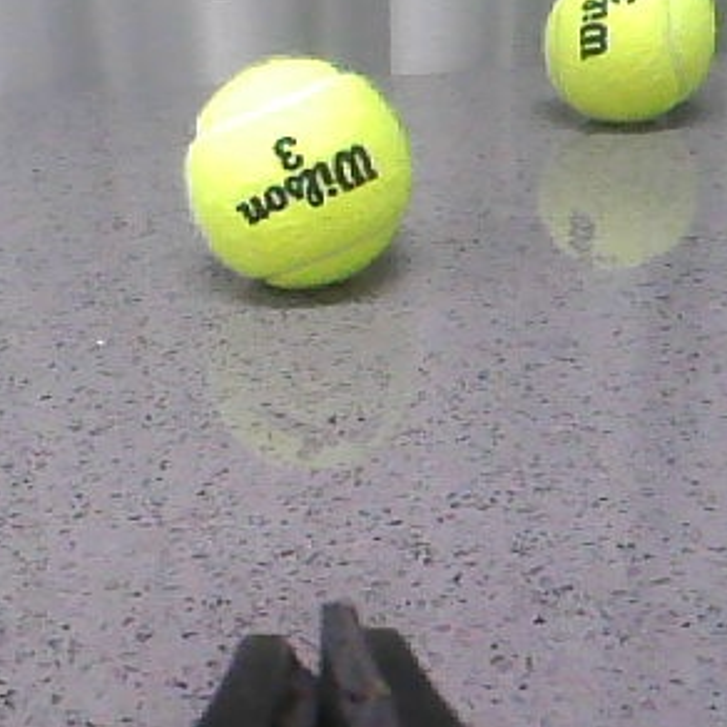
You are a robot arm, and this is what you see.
Operator: Does a 3 cm opening suffice to grasp the tennis ball near <300, 173> across its width?
Robot: No.
